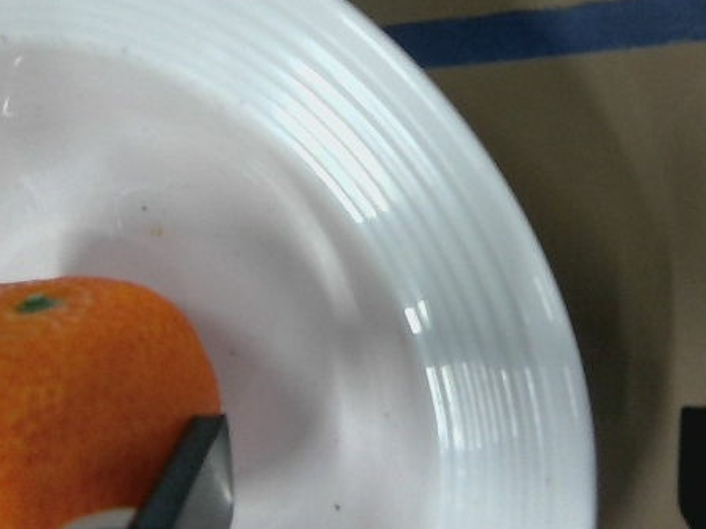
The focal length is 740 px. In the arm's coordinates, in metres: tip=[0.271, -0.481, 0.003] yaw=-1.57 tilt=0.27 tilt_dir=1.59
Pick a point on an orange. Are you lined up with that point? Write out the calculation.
Orange: pixel (40, 399)
Where the gripper would land: (449, 426)
Error right in the picture: about -0.058 m
Error up in the picture: about 0.024 m
Picture right, in the arm's axes = (cos(yaw), sin(yaw)) = (cos(-1.57), sin(-1.57)) = (0.001, -1.000)
Picture up, in the arm's axes = (-sin(yaw), cos(yaw)) = (1.000, 0.001)
Move = error right * picture right + error up * picture up = -0.058 * (0.001, -1.000) + 0.024 * (1.000, 0.001) = (0.024, 0.058) m
New position = tip + move = (0.271, -0.481) + (0.024, 0.058) = (0.295, -0.423) m
Length of the move = sqrt(0.024^2 + 0.058^2) = 0.063 m
Lined up (within 0.02 m)? 0.063 >= 0.02, so no
